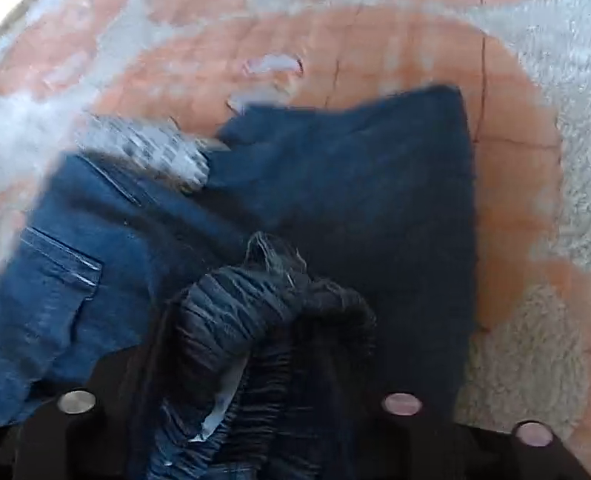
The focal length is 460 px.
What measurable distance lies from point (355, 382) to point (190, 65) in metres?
0.245

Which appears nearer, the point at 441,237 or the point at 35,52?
the point at 441,237

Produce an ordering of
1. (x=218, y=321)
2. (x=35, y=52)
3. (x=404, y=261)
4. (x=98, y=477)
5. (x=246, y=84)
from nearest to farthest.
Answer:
1. (x=98, y=477)
2. (x=218, y=321)
3. (x=404, y=261)
4. (x=246, y=84)
5. (x=35, y=52)

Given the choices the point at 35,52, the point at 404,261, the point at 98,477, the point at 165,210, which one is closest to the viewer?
the point at 98,477

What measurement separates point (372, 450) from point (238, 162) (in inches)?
4.84

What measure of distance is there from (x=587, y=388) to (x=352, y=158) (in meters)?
0.107

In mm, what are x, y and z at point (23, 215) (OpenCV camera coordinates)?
(-165, -13, 242)

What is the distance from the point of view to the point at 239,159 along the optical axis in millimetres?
171

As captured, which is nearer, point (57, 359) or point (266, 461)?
point (266, 461)

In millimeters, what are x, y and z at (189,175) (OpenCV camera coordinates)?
(-41, -25, 171)

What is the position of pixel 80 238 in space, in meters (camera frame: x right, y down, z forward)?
(-0.076, 0.000, 0.149)

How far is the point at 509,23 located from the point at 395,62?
2.74 inches

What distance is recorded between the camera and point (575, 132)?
0.514 feet

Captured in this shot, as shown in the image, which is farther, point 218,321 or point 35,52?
point 35,52

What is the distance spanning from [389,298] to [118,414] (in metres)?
0.080

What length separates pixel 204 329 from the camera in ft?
0.349

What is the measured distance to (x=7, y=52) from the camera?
450 millimetres

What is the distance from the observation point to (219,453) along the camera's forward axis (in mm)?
105

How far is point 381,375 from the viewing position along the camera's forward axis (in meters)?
0.117

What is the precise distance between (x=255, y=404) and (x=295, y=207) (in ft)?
0.221

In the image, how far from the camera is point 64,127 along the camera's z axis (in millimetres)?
287

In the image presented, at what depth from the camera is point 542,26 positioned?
0.633 ft

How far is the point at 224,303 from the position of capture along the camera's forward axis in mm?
109
